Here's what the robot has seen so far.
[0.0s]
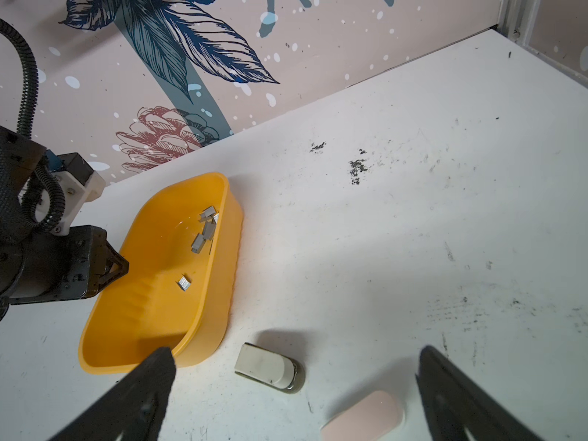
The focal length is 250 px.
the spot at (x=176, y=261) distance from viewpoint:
38.4 centimetres.
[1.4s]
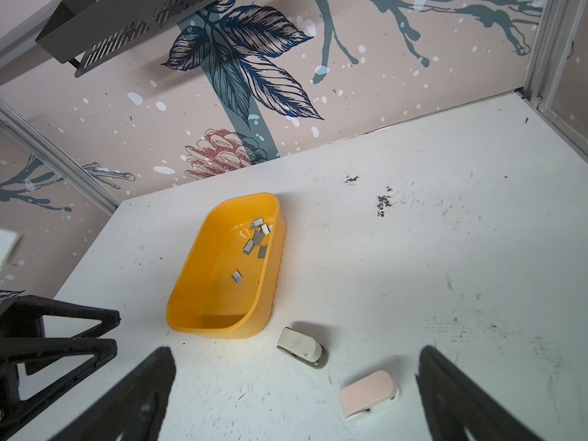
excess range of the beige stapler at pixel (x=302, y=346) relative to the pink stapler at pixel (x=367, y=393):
5.0 centimetres.
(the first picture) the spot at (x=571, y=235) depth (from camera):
22.0 centimetres.
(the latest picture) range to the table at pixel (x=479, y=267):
32.0 centimetres.
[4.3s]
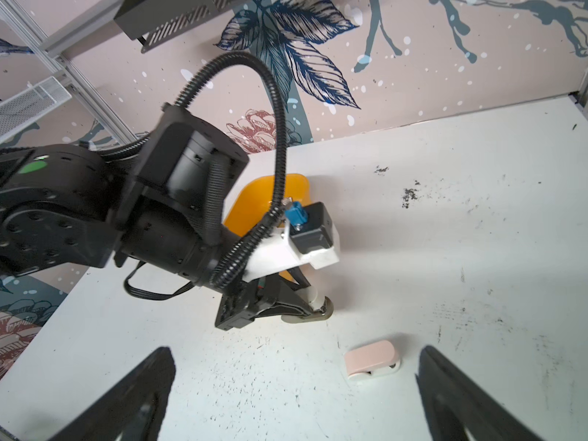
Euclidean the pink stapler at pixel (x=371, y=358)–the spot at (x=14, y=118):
88.0 centimetres.
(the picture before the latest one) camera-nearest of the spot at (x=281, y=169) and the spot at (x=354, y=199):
The spot at (x=354, y=199).
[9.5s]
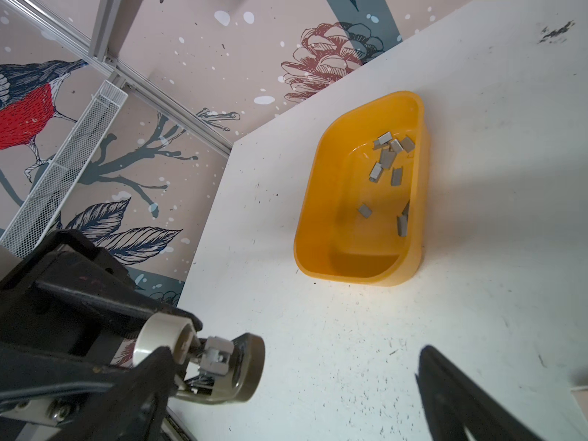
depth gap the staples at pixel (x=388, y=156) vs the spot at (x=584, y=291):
17.3 centimetres.
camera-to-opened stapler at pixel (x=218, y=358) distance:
11.2 centimetres.
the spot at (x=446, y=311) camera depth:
25.4 centimetres.
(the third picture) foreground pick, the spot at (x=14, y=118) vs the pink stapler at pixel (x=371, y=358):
The pink stapler at pixel (x=371, y=358).
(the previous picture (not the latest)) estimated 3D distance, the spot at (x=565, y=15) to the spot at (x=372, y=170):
38.6 centimetres.
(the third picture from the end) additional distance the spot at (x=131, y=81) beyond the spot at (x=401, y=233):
19.6 centimetres.
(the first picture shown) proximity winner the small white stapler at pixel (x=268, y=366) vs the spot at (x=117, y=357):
The small white stapler at pixel (x=268, y=366).
